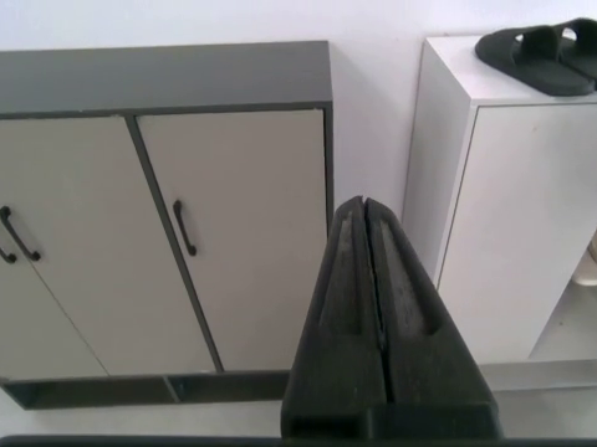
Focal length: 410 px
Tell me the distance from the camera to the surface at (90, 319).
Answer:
About 808 mm.
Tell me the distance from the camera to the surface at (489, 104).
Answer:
About 508 mm.
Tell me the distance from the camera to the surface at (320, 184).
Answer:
About 581 mm.
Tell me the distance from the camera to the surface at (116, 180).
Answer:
About 600 mm.
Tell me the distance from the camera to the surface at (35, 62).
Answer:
About 704 mm.
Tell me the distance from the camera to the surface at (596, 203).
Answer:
About 608 mm.
